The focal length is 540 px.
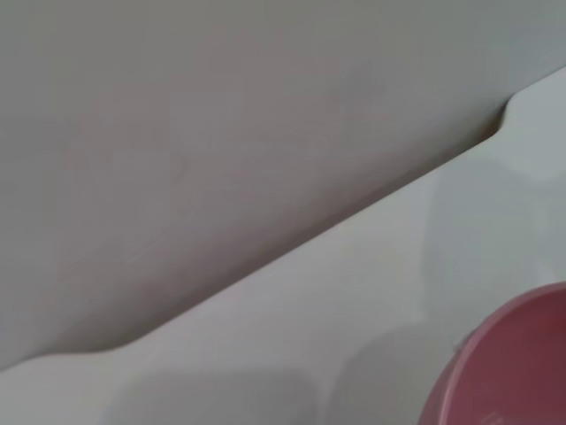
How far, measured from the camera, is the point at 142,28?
212 millimetres

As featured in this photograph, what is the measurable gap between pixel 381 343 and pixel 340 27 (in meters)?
0.17

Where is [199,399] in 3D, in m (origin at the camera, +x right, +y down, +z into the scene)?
(-0.040, 0.096, 0.282)

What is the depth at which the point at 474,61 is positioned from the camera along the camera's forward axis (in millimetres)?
376

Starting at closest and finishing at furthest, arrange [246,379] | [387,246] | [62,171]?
[62,171]
[246,379]
[387,246]

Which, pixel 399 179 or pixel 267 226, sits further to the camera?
pixel 399 179

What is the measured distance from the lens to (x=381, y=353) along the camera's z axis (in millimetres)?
298

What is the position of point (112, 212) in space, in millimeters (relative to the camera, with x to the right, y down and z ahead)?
(-81, -1, 266)

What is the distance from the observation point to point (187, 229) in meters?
0.31

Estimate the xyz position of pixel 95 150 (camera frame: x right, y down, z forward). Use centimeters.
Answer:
(-7.9, -2.8, 23.6)

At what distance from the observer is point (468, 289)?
0.33 meters

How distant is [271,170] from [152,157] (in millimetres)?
84

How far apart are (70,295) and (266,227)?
0.13 m

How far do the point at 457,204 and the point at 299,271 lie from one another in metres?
0.12

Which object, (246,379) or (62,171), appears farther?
(246,379)

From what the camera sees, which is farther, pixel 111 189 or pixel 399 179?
pixel 399 179

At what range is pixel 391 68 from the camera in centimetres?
32.4

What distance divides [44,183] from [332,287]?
173mm

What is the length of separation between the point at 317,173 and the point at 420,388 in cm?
14.3

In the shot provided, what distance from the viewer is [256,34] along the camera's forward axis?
0.809ft

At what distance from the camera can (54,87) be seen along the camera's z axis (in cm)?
20.6

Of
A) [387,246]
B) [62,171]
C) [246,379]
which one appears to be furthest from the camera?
[387,246]

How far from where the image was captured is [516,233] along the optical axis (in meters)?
0.35
